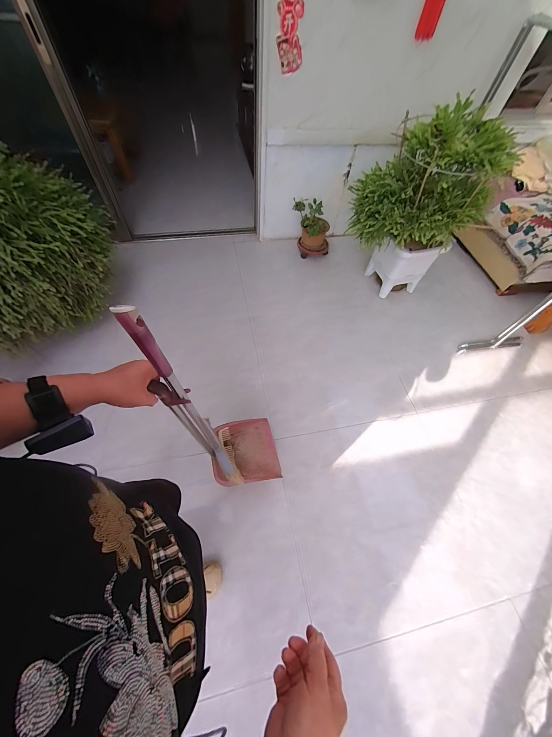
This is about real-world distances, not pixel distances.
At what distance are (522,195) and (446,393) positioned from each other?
1558mm

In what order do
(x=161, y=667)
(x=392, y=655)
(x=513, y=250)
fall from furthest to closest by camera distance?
(x=513, y=250) → (x=392, y=655) → (x=161, y=667)

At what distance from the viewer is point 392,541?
1155 mm

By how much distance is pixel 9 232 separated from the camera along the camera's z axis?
110.4 cm

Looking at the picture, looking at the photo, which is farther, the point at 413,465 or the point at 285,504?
the point at 413,465

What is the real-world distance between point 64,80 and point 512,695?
10.826 ft

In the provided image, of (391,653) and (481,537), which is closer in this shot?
(391,653)

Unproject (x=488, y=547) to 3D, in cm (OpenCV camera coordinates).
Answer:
(91.6, 77.0, 116.5)

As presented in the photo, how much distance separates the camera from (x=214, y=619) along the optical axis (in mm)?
1002

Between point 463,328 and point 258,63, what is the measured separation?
2.011m

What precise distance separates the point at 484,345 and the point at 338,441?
1.175 metres

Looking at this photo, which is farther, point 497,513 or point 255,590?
point 497,513

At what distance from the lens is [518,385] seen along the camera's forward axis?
161.6 cm

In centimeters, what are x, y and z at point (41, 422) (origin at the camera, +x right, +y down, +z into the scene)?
(-31.8, 7.4, 36.7)

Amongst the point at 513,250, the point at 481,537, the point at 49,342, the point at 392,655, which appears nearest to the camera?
the point at 392,655

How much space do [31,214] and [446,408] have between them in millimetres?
2212

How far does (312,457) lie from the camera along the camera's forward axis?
4.300ft

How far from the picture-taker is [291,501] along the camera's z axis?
1.192 metres

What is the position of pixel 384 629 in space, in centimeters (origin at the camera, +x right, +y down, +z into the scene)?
(40.3, 97.4, 100.9)

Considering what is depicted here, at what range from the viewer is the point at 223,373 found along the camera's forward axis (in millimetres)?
1600

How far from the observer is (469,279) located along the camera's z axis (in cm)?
210.9

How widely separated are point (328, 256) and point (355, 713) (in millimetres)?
2316

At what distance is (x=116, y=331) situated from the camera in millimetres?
1615
